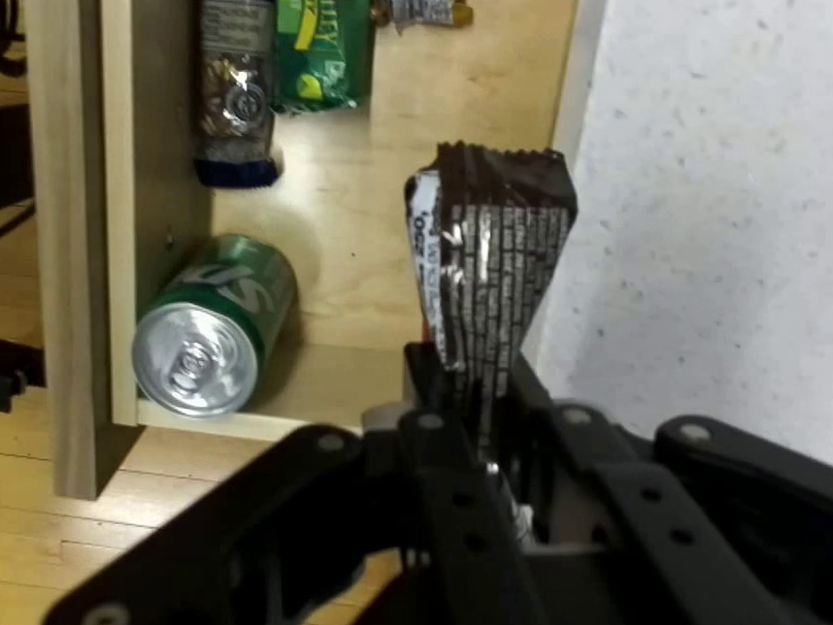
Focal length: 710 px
Sweeping across the picture rightward, which of the green wrapper at x=343, y=80 or the green Sprite can at x=209, y=324 gets touched first?
the green Sprite can
In a y-up frame laid over the photo, is the y component of the offset vector from the small packet at x=235, y=164 toward the green Sprite can at x=209, y=324 positive or negative?
negative
